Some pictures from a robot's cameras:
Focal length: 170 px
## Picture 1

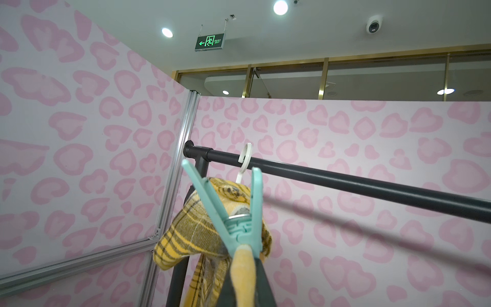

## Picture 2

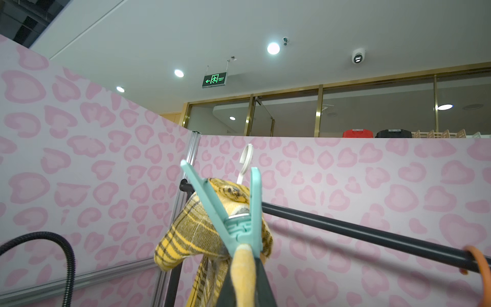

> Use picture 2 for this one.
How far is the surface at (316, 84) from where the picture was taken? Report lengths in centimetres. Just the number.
203.8
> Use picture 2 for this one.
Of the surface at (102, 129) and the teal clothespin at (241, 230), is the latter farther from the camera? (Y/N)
N
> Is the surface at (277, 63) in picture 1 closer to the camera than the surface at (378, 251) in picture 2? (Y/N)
N
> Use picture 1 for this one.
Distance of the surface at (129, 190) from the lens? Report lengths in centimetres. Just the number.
53.6
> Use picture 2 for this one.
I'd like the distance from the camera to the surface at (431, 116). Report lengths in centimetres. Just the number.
161.1
